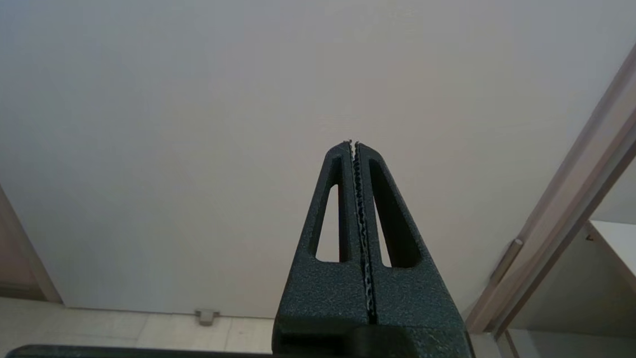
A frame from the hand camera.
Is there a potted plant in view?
No.

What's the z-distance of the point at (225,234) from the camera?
660 mm

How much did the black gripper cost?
The photo can't tell.

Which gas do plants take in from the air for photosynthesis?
Plants take in carbon dioxide for photosynthesis.

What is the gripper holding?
Nothing.

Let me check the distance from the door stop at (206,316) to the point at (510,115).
719 mm

